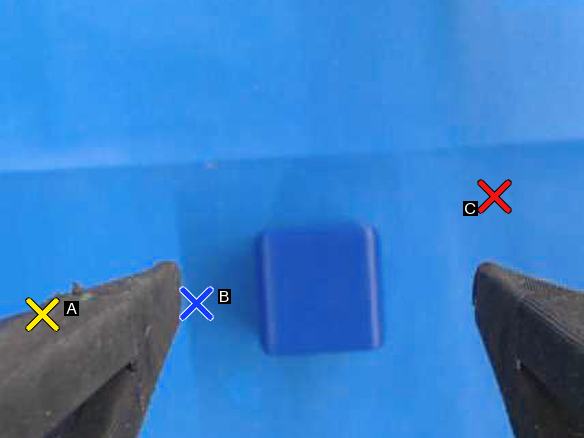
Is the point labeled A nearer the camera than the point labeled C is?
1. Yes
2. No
1. Yes
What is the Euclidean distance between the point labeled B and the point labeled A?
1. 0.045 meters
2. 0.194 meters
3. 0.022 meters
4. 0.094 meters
2. 0.194 meters
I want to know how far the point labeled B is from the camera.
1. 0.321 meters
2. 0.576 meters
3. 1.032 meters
1. 0.321 meters
